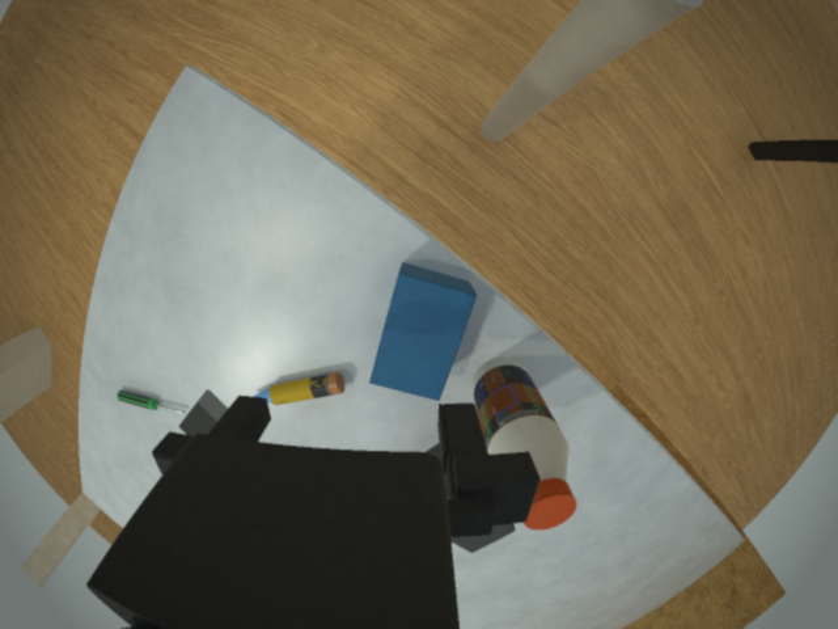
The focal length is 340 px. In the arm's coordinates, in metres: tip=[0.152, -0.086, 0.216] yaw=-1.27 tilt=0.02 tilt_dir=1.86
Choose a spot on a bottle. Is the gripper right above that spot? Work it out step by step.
Bottle: pixel (524, 430)
Spot straight below the gripper: (384, 309)
Offset right in the image ≈ 0.089 m
Offset up in the image ≈ -0.041 m
Image right, in the arm's axes = (cos(yaw), sin(yaw)) = (cos(-1.27), sin(-1.27)) = (0.296, -0.955)
Image up, in the arm's axes = (-sin(yaw), cos(yaw)) = (0.955, 0.296)
Move = offset right × image right + offset up × image up = 0.089 × (0.296, -0.955) + (-0.041) × (0.955, 0.296) = (-0.013, -0.097) m
Goal = tip + move = (0.152, -0.086) + (-0.013, -0.097) = (0.139, -0.183) m
Distance to move = √((-0.013)² + (-0.097)²) = 0.098 m
Lined up (within 0.02 m)? 0.098 ≥ 0.02, so no
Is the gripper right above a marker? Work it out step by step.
Marker: pixel (304, 389)
Spot straight below the gripper: (384, 309)
Offset right in the image ≈ -0.068 m
Offset up in the image ≈ -0.065 m
Image right, in the arm's axes = (cos(yaw), sin(yaw)) = (cos(-1.27), sin(-1.27)) = (0.296, -0.955)
Image up, in the arm's axes = (-sin(yaw), cos(yaw)) = (0.955, 0.296)
Move = offset right × image right + offset up × image up = -0.068 × (0.296, -0.955) + (-0.065) × (0.955, 0.296) = (-0.082, 0.046) m
Goal = tip + move = (0.152, -0.086) + (-0.082, 0.046) = (0.070, -0.040) m
Distance to move = √((-0.082)² + 0.046²) = 0.094 m
Lined up (within 0.02 m)? 0.094 ≥ 0.02, so no
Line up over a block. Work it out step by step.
Block: pixel (422, 332)
Spot straight below the gripper: (384, 309)
Offset right in the image ≈ 0.029 m
Offset up in the image ≈ -0.003 m
Image right, in the arm's axes = (cos(yaw), sin(yaw)) = (cos(-1.27), sin(-1.27)) = (0.296, -0.955)
Image up, in the arm's axes = (-sin(yaw), cos(yaw)) = (0.955, 0.296)
Move = offset right × image right + offset up × image up = 0.029 × (0.296, -0.955) + (-0.003) × (0.955, 0.296) = (0.006, -0.029) m
Goal = tip + move = (0.152, -0.086) + (0.006, -0.029) = (0.158, -0.115) m
Distance to move = √(0.006² + (-0.029)²) = 0.030 m
Lined up before the move (within 0.02 m)? 0.030 ≥ 0.02, so no
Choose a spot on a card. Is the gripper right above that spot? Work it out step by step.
Card: pixel (203, 414)
Spot straight below the gripper: (384, 309)
Offset right in the image ≈ -0.201 m
Offset up in the image ≈ -0.118 m
Image right, in the arm's axes = (cos(yaw), sin(yaw)) = (cos(-1.27), sin(-1.27)) = (0.296, -0.955)
Image up, in the arm's axes = (-sin(yaw), cos(yaw)) = (0.955, 0.296)
Move = offset right × image right + offset up × image up = -0.201 × (0.296, -0.955) + (-0.118) × (0.955, 0.296) = (-0.172, 0.157) m
Goal = tip + move = (0.152, -0.086) + (-0.172, 0.157) = (-0.020, 0.071) m
Distance to move = √((-0.172)² + 0.157²) = 0.233 m
Lined up (within 0.02 m)? 0.233 ≥ 0.02, so no
